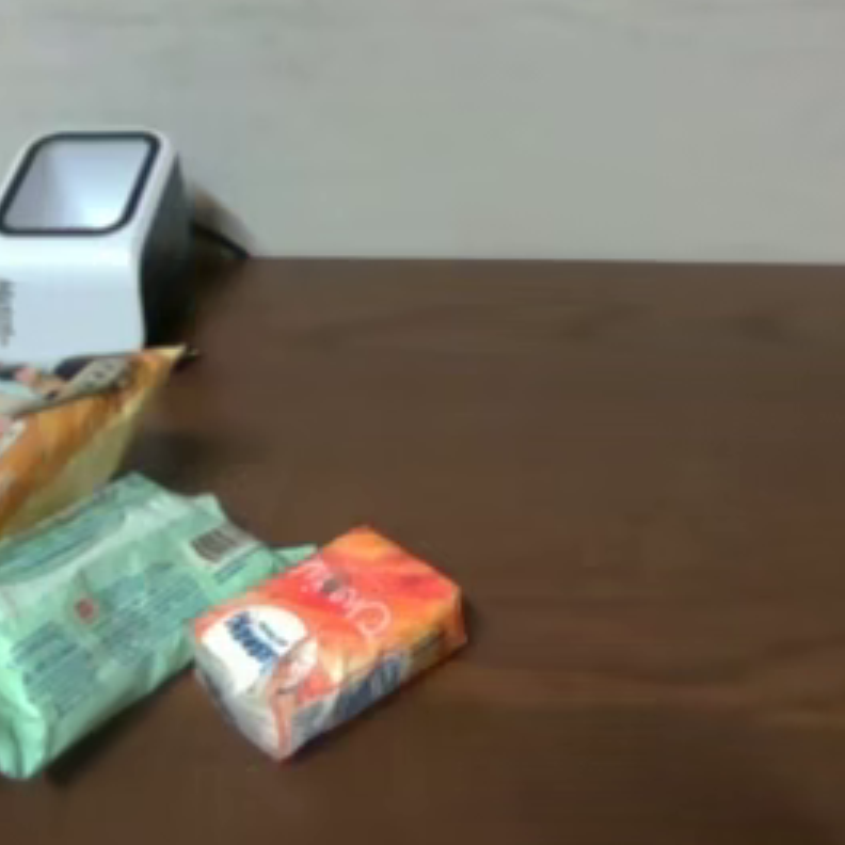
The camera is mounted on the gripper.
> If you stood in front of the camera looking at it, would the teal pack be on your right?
yes
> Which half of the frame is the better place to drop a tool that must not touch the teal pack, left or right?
right
